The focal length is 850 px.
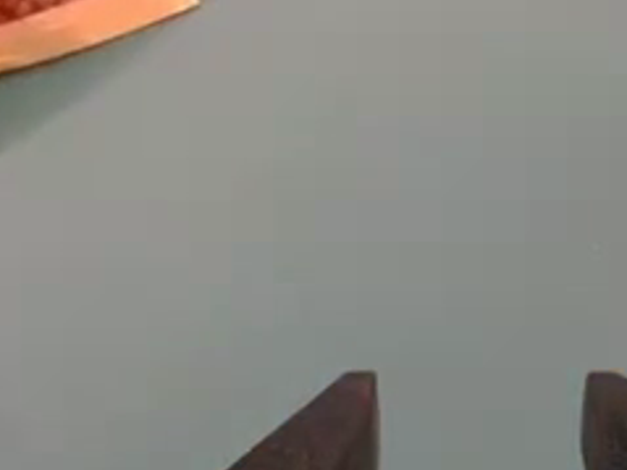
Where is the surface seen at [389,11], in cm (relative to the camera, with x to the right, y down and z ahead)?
(2.2, -6.2, 23.8)

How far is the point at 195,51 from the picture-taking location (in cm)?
23.6

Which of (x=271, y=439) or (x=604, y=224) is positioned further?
(x=604, y=224)

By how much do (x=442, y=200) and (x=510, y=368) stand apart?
0.045m

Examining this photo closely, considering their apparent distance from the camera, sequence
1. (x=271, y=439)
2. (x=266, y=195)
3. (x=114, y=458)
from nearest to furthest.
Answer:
(x=271, y=439) → (x=114, y=458) → (x=266, y=195)

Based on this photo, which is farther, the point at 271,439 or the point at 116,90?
the point at 116,90

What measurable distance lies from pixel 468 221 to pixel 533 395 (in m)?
0.045

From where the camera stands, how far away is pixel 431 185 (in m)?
0.205

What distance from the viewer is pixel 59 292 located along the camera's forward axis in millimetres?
198

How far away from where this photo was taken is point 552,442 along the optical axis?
0.547ft

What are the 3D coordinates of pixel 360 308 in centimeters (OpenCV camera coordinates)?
(1.1, 1.6, 18.8)

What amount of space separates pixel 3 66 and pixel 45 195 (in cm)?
4.2

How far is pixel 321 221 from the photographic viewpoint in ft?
0.662

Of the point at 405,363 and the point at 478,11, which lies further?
the point at 478,11

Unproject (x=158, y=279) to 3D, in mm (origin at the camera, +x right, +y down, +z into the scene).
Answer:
(-34, 10, 197)

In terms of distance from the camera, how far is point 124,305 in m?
0.194

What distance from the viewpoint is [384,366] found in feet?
0.590

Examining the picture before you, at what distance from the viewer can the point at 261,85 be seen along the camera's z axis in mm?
227

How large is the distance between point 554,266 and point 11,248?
12.6cm

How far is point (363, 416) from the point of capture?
91mm

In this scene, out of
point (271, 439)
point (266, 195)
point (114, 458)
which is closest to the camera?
point (271, 439)

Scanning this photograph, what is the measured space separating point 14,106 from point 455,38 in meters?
0.117

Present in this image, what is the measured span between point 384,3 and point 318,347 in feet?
0.350
